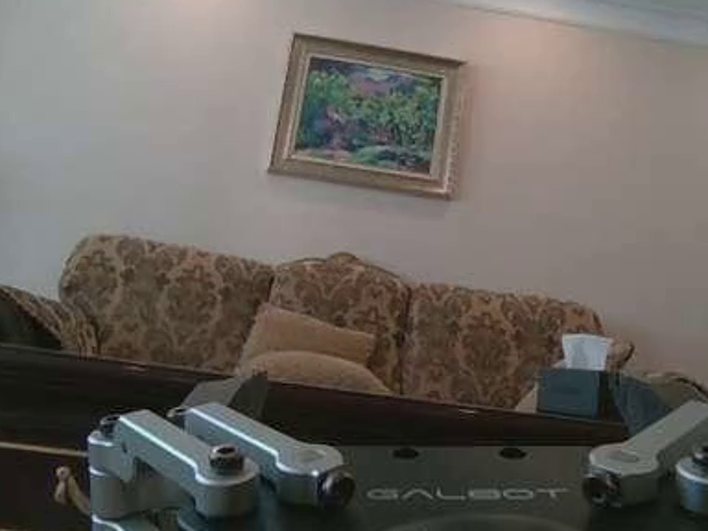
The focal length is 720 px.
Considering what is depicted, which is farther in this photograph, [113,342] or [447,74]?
[447,74]

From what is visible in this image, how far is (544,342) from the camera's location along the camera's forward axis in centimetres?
270.8

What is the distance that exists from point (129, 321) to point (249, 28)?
4.682 feet

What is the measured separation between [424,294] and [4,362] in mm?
2082

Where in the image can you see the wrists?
(142, 487)

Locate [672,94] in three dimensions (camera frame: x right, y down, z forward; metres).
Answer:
(1.499, -0.805, 3.251)

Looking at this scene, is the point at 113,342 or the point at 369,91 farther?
the point at 369,91

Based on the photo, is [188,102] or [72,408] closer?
[72,408]

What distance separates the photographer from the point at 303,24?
3.24m

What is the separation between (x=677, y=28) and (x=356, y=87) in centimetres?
159.6

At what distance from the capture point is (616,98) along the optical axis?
324.0 centimetres

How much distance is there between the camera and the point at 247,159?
312.4 cm

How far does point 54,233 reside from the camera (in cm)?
303.4

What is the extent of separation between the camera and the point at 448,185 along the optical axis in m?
3.13

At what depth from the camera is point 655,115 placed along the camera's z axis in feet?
10.60

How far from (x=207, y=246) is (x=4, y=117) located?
1028 millimetres

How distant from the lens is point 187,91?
10.381 feet

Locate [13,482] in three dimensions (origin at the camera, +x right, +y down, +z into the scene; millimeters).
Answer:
(-379, 241, 847)
